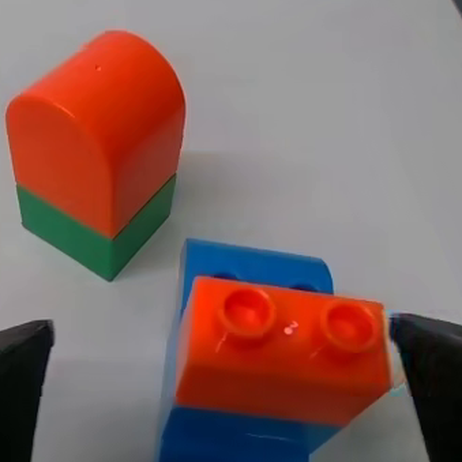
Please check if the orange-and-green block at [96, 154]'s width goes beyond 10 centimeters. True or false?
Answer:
false
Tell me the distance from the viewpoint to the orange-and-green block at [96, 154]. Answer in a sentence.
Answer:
The range from the camera to the orange-and-green block at [96, 154] is 12 centimeters.
